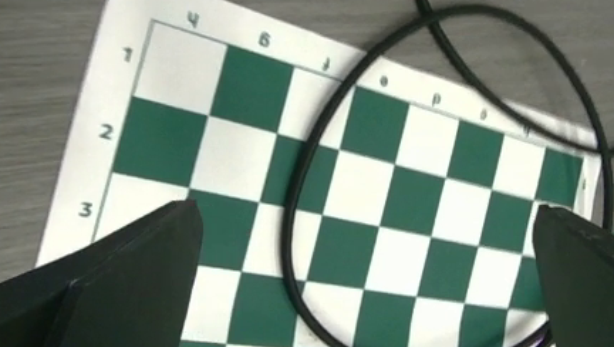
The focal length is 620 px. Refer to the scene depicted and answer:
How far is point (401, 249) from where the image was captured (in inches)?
14.30

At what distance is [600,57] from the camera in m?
0.411

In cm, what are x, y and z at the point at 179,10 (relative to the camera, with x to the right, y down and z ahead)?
(-6.1, -7.9, 30.3)

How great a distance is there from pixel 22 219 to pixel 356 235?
0.547 feet

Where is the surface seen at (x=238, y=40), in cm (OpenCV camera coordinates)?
(-3.4, -6.8, 31.4)

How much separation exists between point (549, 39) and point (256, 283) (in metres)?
0.228

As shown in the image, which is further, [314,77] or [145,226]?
[314,77]

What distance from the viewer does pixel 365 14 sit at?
340 millimetres

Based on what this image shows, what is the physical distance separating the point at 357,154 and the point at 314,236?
5.1cm

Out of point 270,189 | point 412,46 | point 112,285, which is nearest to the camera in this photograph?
point 112,285

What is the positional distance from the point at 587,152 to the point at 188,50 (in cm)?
27.7

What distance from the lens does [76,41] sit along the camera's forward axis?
0.946 feet

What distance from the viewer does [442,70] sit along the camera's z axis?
36.2 centimetres

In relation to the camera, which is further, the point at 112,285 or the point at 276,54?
the point at 276,54

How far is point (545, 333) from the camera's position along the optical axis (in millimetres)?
395

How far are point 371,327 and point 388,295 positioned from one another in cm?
2.1

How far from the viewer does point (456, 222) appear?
1.233 ft

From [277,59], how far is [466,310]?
0.198 m

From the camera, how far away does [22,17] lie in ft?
0.918

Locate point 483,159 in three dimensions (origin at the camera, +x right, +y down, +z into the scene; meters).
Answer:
(0.112, -0.009, 0.379)

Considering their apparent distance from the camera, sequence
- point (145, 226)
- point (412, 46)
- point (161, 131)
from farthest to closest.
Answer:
point (412, 46), point (161, 131), point (145, 226)

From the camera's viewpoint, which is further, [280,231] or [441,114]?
[441,114]

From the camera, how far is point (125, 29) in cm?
29.5
